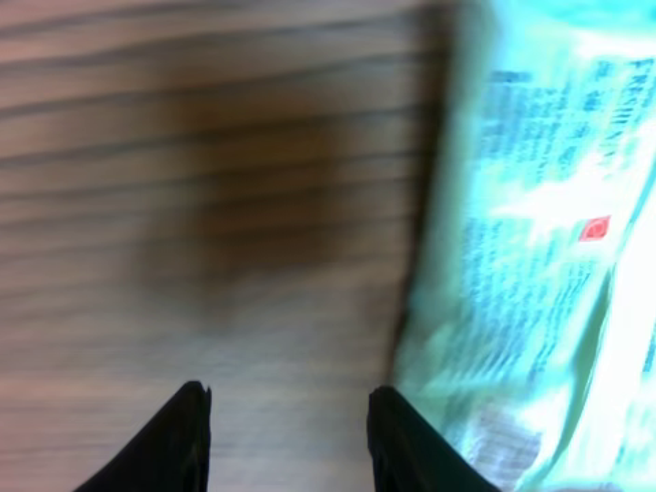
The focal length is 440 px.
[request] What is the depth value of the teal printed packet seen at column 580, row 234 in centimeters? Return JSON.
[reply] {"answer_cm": 11.7}
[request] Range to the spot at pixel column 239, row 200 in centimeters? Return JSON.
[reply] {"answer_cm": 10.1}
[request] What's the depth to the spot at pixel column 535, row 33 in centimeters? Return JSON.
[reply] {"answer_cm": 9.9}
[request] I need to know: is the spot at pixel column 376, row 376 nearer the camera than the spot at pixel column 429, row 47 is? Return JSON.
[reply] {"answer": false}
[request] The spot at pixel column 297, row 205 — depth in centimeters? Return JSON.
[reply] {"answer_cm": 10.3}
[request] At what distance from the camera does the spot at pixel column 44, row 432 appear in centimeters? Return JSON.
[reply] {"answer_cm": 11.1}
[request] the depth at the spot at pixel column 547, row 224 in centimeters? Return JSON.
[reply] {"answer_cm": 11.5}
